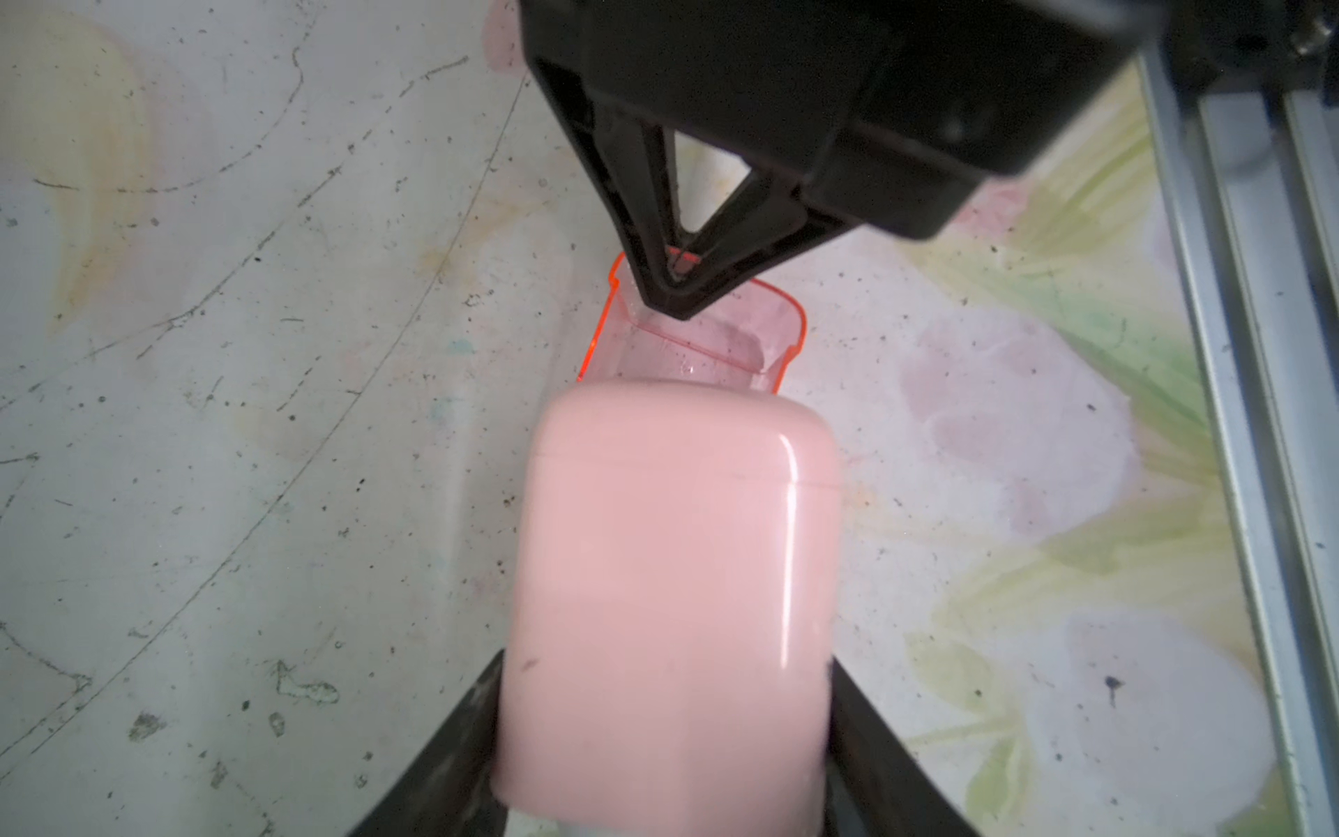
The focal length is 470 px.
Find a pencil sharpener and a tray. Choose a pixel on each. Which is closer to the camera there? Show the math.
Pencil sharpener: pixel (673, 581), depth ≈ 7.2 cm
Tray: pixel (697, 347), depth ≈ 15.9 cm
Compare the depths: 7.2 < 15.9
Closer: pencil sharpener
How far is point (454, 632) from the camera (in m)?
0.146
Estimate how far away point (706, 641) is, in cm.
7.1
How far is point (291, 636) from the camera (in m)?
0.146
